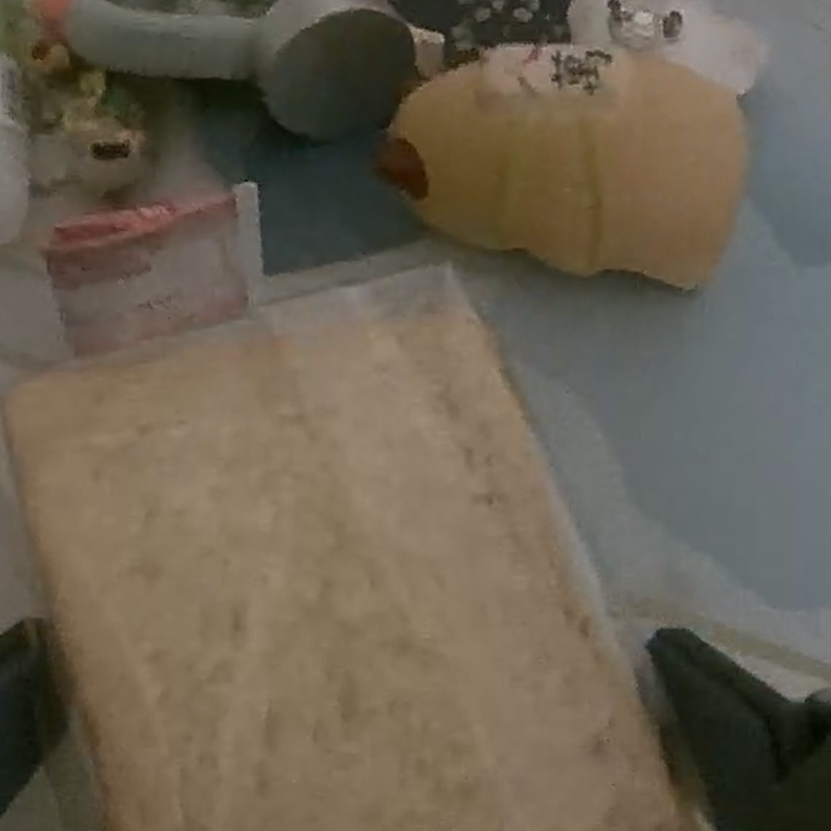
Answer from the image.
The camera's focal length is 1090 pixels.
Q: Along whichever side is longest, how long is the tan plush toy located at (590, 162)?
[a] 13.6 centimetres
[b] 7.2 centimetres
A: [b]
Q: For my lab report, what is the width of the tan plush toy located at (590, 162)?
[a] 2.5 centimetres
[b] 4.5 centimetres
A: [b]
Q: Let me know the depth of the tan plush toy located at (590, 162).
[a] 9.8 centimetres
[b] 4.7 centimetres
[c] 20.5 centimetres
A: [c]
